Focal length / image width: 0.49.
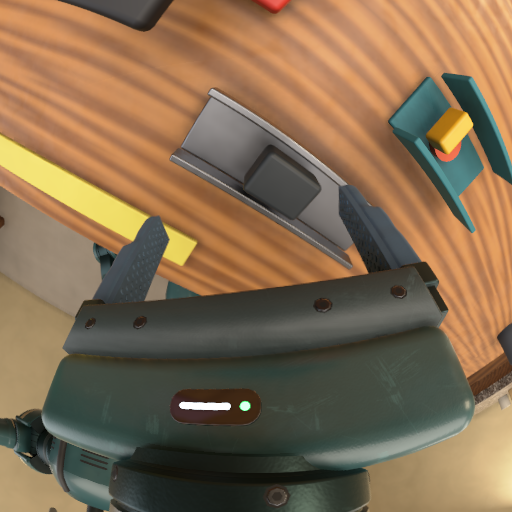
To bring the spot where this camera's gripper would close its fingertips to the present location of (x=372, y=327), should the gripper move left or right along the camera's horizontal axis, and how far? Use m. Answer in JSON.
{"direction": "right", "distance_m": 0.031}

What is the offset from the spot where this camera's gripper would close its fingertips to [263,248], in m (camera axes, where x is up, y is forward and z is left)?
(-0.016, 0.181, -0.015)

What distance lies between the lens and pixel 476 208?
0.28 m

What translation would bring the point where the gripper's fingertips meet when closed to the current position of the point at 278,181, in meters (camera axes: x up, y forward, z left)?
(0.038, 0.060, -0.024)

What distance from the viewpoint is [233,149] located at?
0.24 metres

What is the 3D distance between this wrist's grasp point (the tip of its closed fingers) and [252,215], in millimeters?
151

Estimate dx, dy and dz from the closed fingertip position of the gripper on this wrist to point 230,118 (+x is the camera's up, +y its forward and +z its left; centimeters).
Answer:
(10.6, 6.6, 2.0)

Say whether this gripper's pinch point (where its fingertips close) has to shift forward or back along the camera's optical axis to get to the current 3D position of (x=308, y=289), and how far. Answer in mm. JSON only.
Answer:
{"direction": "back", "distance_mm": 86}

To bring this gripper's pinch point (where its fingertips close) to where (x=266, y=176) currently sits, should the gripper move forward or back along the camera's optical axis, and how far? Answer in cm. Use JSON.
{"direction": "forward", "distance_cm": 5.7}

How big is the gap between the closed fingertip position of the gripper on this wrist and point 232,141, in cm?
12.1

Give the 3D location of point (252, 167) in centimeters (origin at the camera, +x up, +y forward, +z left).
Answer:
(8.2, 22.3, 0.3)

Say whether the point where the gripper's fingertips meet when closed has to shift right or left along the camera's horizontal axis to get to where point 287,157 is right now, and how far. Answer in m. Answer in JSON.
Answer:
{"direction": "right", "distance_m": 0.033}

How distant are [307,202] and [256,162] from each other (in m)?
0.06

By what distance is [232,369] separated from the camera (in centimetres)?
5.0

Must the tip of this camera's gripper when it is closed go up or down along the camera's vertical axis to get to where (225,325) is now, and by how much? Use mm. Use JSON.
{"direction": "down", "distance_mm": 43}

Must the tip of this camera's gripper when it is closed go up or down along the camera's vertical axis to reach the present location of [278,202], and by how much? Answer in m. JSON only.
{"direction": "up", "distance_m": 0.022}

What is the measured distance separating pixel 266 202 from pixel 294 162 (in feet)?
0.15

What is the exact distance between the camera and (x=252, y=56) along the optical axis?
186 millimetres

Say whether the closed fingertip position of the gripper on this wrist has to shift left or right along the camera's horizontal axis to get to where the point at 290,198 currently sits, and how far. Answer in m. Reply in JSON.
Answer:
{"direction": "right", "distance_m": 0.036}

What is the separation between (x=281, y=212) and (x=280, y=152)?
0.06 metres
